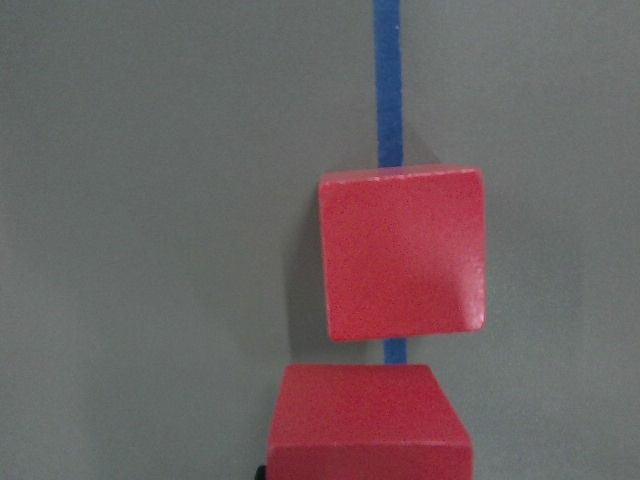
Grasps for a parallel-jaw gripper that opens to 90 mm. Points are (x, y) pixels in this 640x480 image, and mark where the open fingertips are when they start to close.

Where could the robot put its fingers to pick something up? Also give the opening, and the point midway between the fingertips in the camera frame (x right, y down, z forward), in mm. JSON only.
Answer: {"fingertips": [[294, 247], [491, 230]], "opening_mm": 71, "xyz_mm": [26, 0, 167]}

